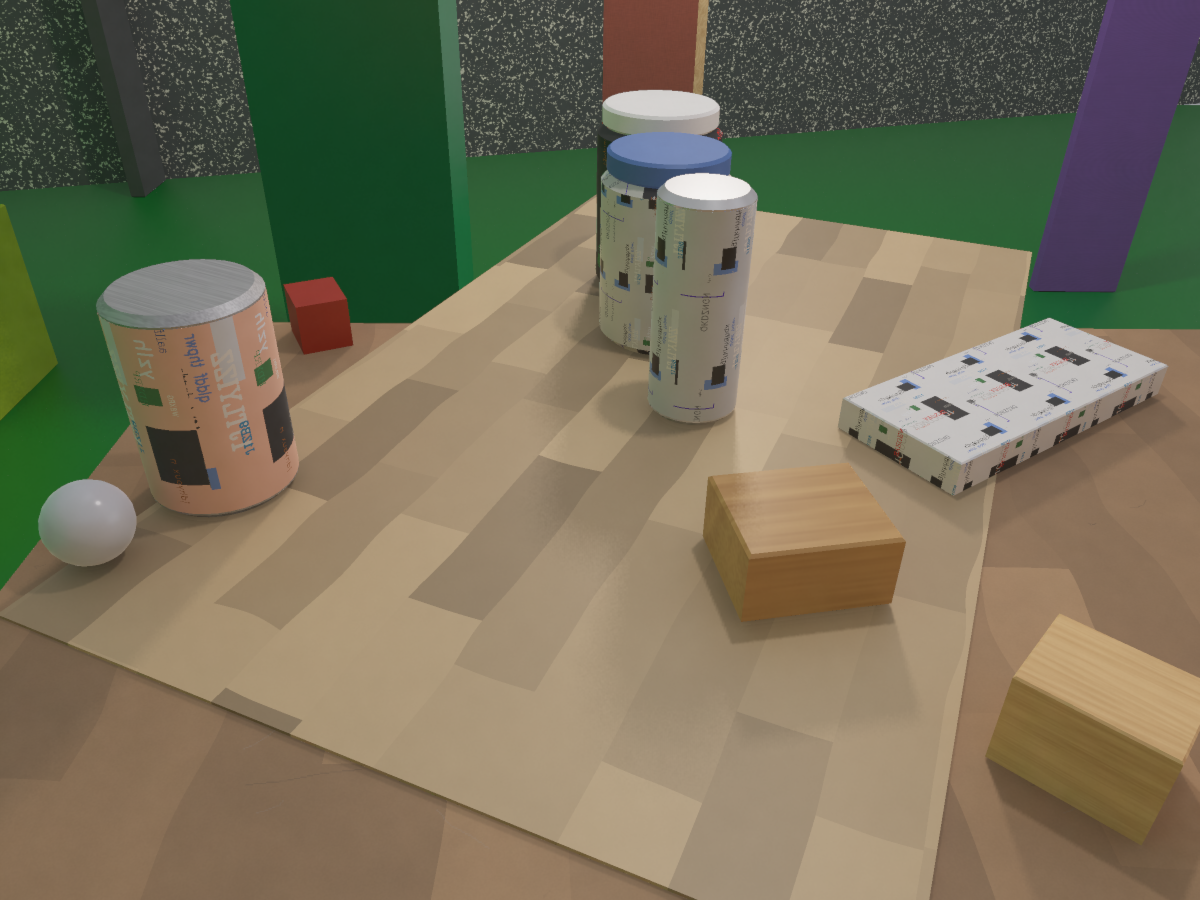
Find the depth of the box at pixel [999, 402]. Measure in inches. Answer: 21.2
does the ball at pixel [87, 522] exceed 8 inches in distance from the camera Answer: Yes.
Which one is less deep in the scene, the surface at [562, 150] or the block at pixel [318, 315]? Answer: block at pixel [318, 315]
Can you tell me whether the surface at [793, 551] or the surface at [943, 453] is closer to the camera? Answer: surface at [793, 551]
